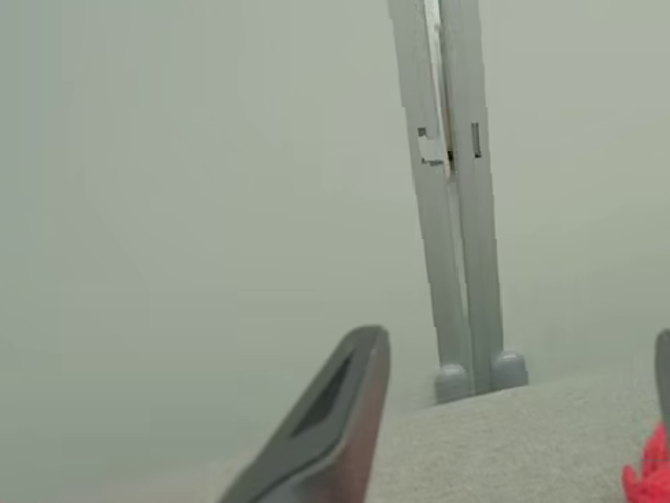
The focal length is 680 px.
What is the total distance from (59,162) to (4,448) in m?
0.283

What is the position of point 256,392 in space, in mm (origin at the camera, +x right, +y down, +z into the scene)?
(-79, 146, 715)

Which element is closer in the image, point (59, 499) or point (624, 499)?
point (624, 499)

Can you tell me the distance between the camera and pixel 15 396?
69.3cm

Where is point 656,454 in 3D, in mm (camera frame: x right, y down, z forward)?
(156, 99, 298)

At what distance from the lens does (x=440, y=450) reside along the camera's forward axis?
1.250ft

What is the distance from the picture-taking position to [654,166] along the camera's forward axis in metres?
0.686

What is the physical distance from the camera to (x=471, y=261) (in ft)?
2.301

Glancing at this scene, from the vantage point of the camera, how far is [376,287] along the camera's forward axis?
27.45 inches

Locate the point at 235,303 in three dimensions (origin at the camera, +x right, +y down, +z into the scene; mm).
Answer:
(-93, 51, 687)

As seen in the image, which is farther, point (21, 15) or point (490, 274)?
point (490, 274)

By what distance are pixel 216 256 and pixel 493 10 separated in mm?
348

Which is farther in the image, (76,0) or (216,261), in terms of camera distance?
(216,261)

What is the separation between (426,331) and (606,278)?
216mm

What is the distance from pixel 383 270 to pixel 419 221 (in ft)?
0.200

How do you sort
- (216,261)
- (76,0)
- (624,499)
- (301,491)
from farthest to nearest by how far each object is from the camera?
(216,261) → (76,0) → (624,499) → (301,491)

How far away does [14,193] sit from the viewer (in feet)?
2.116

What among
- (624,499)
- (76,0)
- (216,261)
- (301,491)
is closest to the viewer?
(301,491)

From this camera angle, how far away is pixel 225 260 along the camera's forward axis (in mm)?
676

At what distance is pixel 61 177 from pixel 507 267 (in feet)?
1.382

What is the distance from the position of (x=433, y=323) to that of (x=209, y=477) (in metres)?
0.350

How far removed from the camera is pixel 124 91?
2.067 ft

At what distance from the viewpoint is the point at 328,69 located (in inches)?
25.08
